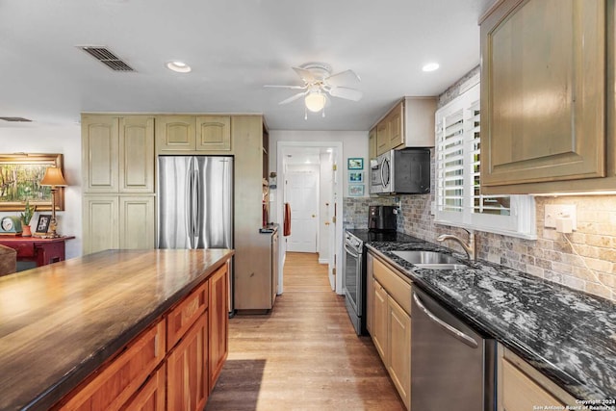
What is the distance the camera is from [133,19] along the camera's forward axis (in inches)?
63.6

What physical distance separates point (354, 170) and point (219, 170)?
6.25 ft

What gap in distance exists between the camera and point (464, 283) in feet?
4.66

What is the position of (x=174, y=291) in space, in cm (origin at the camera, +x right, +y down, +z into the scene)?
(-59, 38, 127)

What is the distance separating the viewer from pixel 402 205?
3607mm

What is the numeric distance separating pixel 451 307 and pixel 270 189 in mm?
3207

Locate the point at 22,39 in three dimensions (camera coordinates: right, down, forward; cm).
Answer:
(-181, -105, 181)

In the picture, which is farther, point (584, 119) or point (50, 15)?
point (50, 15)

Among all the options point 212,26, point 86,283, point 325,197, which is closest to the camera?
point 86,283

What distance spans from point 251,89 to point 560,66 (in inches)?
86.5

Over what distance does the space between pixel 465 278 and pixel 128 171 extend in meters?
3.54

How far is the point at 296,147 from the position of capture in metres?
4.15

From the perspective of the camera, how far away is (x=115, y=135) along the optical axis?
3.32 meters

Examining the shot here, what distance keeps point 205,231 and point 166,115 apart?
4.66 feet

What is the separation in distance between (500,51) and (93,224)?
4.07m

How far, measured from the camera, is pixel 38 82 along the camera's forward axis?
2.50 metres

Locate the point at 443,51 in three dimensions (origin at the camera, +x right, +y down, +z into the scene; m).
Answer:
(0.92, -1.04, 1.93)

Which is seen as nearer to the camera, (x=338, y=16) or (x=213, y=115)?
(x=338, y=16)

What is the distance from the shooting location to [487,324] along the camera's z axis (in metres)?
0.96

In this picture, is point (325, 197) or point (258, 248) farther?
point (325, 197)

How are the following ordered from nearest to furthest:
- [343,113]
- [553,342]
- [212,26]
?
1. [553,342]
2. [212,26]
3. [343,113]

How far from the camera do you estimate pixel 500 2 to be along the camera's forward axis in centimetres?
139

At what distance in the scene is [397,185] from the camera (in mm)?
2910
